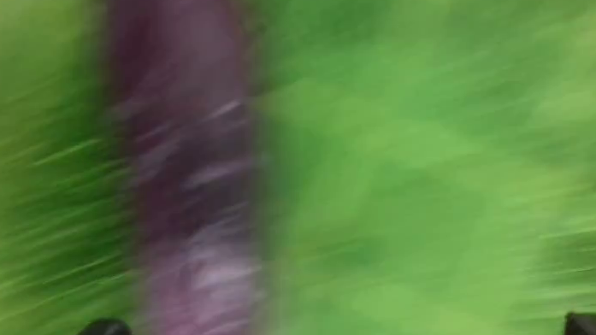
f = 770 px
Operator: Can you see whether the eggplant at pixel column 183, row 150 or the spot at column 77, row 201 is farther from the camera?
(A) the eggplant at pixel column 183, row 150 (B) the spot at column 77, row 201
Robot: B
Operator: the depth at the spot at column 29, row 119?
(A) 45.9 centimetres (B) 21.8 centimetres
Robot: B
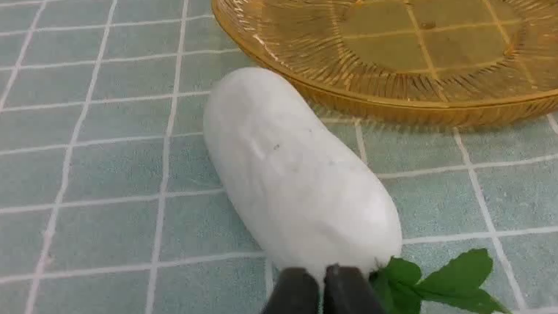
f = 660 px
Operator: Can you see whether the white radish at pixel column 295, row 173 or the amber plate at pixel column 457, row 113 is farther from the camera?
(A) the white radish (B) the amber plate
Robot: B
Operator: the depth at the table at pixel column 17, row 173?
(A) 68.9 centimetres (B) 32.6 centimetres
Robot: B
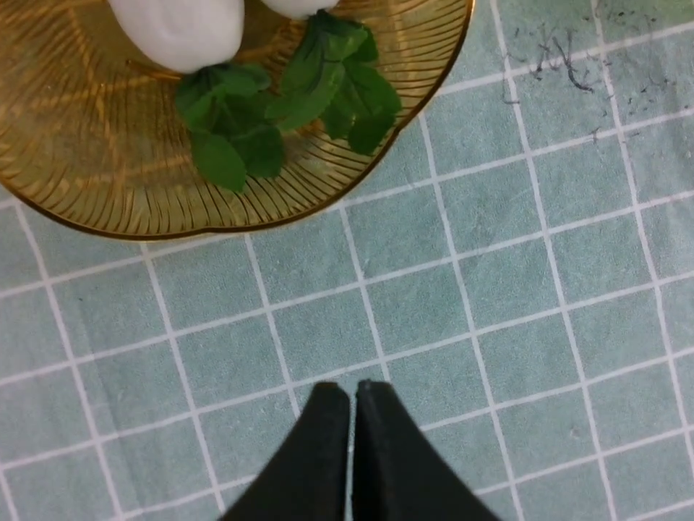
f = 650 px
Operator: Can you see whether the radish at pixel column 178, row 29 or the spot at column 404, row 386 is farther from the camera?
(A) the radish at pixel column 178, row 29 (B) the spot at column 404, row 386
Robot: B
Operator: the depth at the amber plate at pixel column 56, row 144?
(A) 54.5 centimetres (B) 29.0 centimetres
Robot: B
